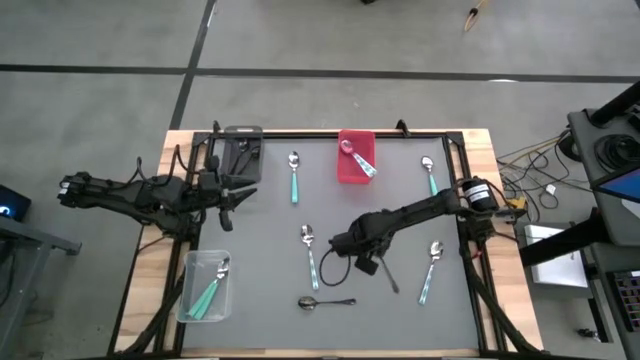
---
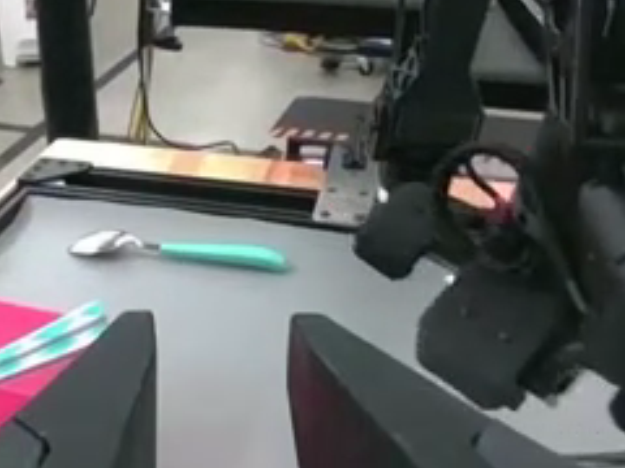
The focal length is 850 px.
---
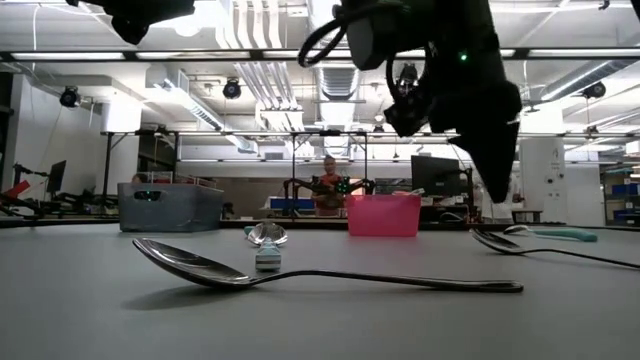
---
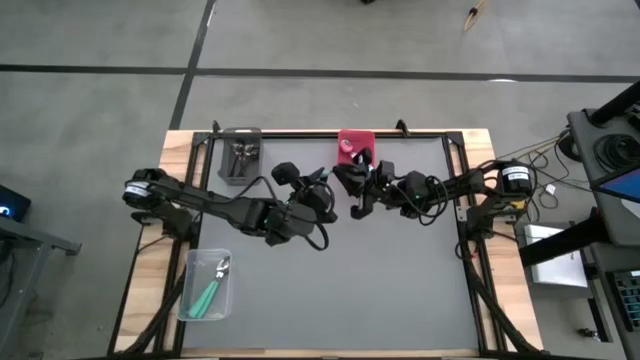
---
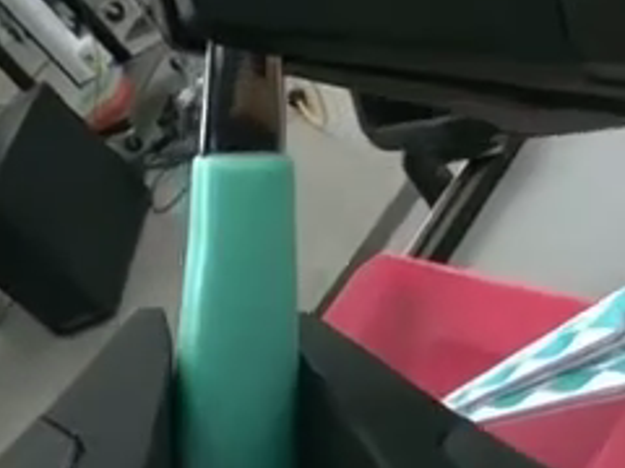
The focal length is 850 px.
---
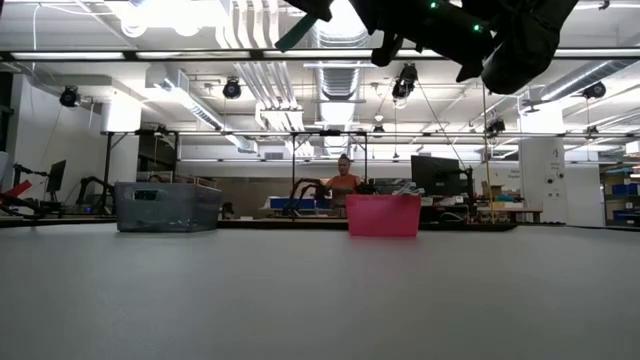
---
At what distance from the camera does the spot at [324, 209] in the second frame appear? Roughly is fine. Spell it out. eighty centimetres
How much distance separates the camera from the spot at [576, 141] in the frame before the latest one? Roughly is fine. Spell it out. fifty-nine centimetres
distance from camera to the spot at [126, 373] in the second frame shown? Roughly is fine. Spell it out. eight centimetres
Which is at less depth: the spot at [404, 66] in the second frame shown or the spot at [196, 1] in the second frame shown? the spot at [404, 66] in the second frame shown
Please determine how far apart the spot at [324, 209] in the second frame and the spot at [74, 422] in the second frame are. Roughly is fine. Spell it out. seventy-three centimetres
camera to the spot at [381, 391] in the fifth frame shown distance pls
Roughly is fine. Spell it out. eight centimetres
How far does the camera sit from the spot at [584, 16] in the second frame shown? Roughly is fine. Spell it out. thirty-three centimetres
